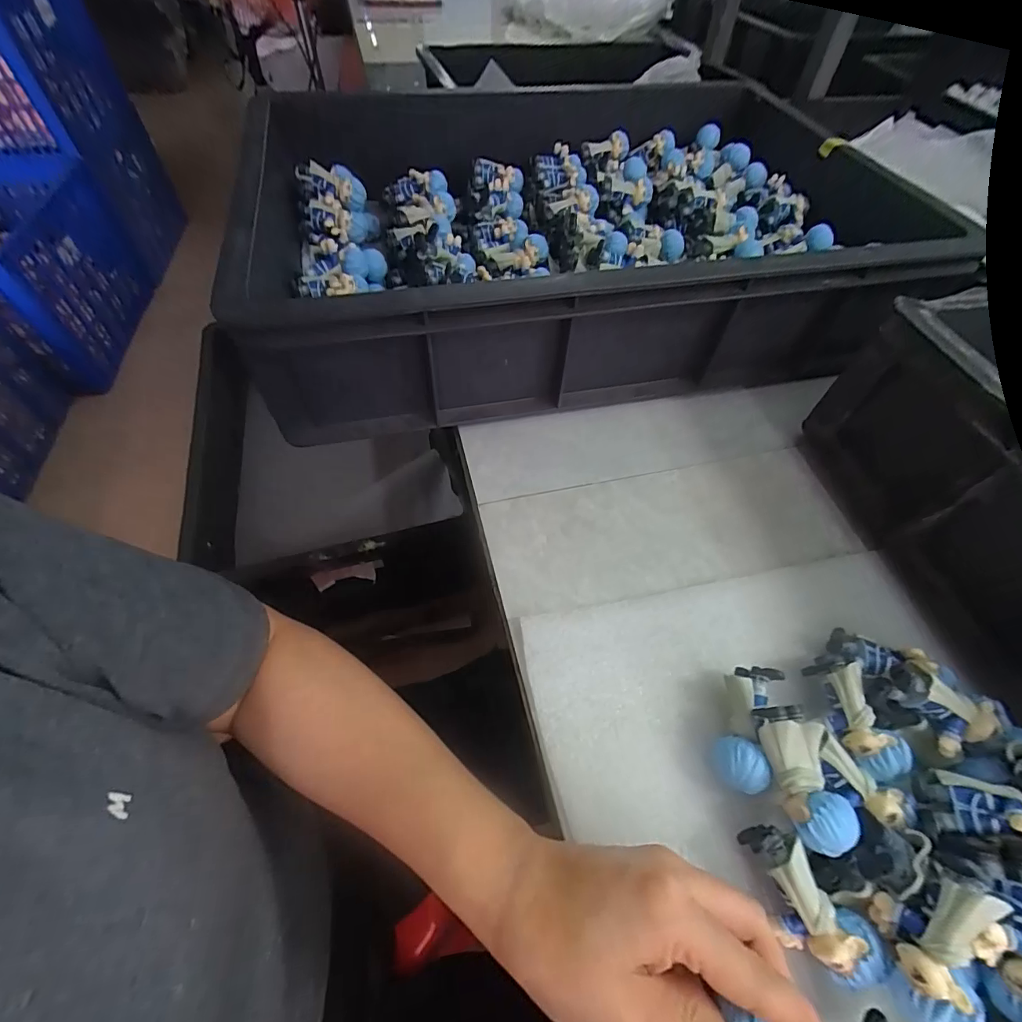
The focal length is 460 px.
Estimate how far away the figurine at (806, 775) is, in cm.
22.4
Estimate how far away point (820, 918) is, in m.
0.196
